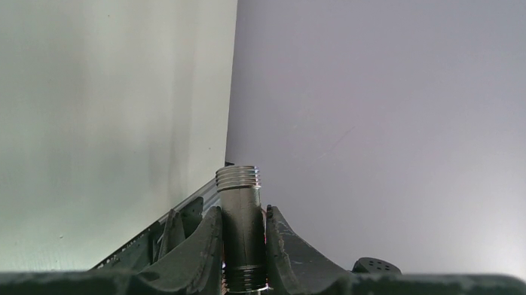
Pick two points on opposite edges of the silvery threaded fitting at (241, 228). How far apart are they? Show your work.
Real span ≈ 1.4 cm
Edge pixels: (223, 230), (263, 226)
Span in the image = √((263 − 223)² + (230 − 226)²) = 40 px
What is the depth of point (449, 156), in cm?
74.3
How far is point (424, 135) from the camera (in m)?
0.747
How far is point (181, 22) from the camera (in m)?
0.524
